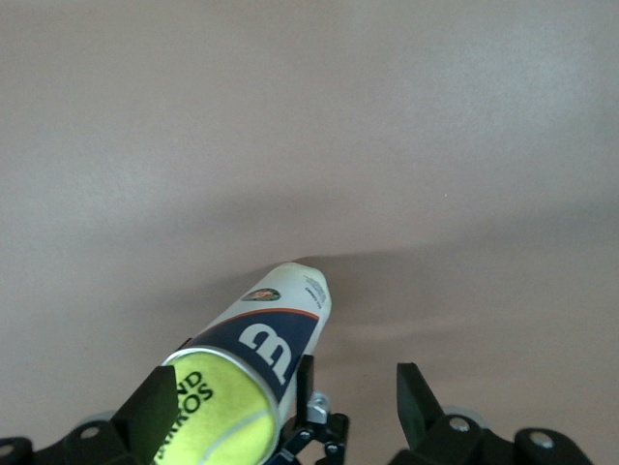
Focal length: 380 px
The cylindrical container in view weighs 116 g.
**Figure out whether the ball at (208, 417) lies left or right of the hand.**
left

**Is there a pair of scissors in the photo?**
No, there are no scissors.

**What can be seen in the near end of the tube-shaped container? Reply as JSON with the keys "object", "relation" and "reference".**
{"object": "yellow tennis ball", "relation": "in", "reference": "tube-shaped container"}

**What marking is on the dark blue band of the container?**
It has a large white marking that looks like a letter m.

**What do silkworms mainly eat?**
Silkworms mainly eat mulberry leaves.

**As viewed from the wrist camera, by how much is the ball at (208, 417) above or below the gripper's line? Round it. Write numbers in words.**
three centimetres down

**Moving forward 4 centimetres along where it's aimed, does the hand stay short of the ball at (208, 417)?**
no

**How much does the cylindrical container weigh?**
116 g

